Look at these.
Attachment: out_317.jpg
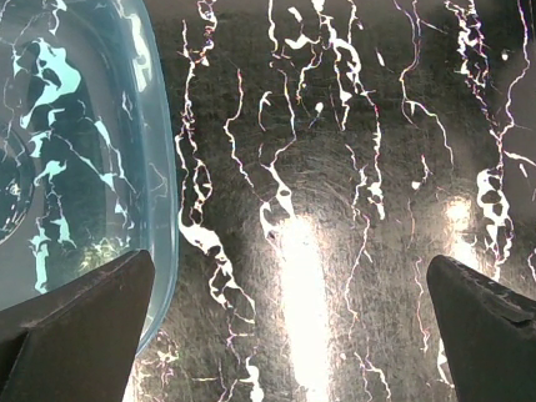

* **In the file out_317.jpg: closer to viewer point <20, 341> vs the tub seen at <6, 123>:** point <20, 341>
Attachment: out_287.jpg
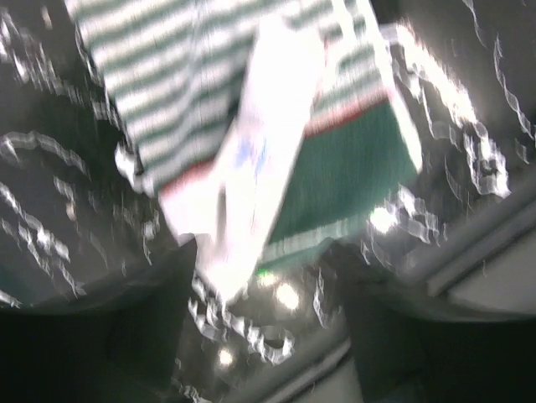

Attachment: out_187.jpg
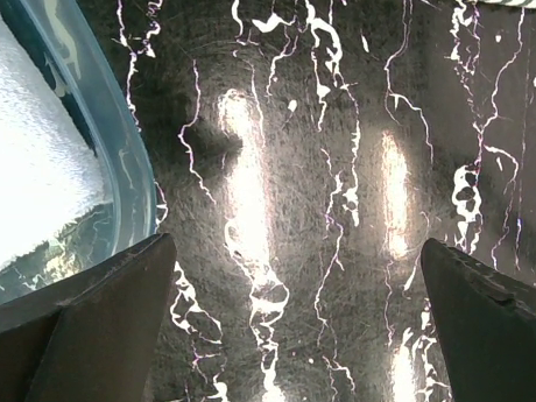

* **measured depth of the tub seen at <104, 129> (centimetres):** 18
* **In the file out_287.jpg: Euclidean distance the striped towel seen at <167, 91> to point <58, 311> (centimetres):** 17
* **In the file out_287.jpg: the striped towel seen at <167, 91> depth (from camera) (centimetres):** 21
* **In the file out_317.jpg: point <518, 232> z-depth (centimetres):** 36
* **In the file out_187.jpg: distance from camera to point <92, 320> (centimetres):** 10
